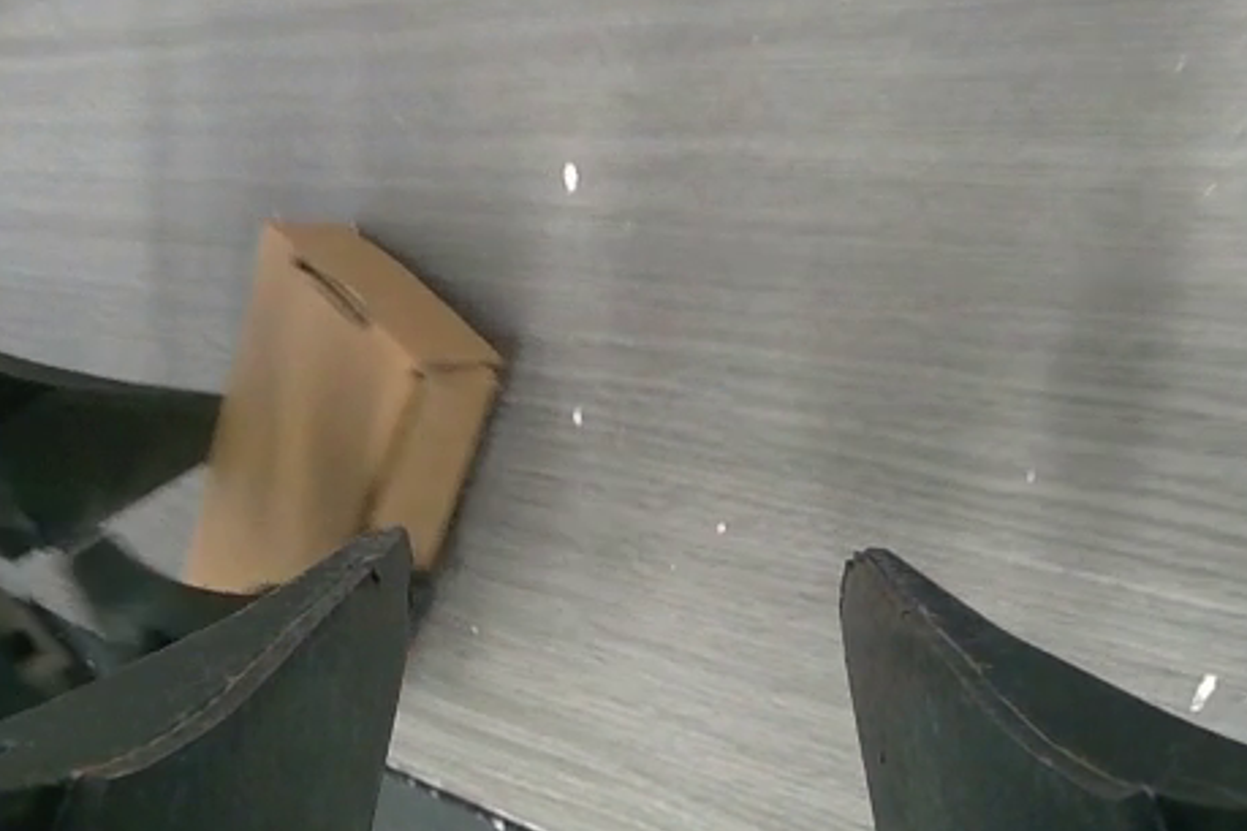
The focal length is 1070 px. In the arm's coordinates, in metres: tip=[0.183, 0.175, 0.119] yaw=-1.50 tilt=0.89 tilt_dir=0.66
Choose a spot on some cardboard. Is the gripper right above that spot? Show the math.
Cardboard: at (362, 386)
Where the gripper would land: (902, 447)
Offset right in the image ≈ -0.125 m
Offset up in the image ≈ 0.008 m
Image right, in the arm's axes = (cos(yaw), sin(yaw)) = (cos(-1.50), sin(-1.50)) = (0.071, -0.997)
Image up, in the arm's axes = (-sin(yaw), cos(yaw)) = (0.997, 0.071)
Move = offset right × image right + offset up × image up = -0.125 × (0.071, -0.997) + 0.008 × (0.997, 0.071) = (-0.001, 0.125) m
Target = tip + move = (0.183, 0.175) + (-0.001, 0.125) = (0.182, 0.300) m
Length of the move = √((-0.001)² + 0.125²) = 0.125 m
Lined up (within 0.02 m)? 0.125 ≥ 0.02, so no
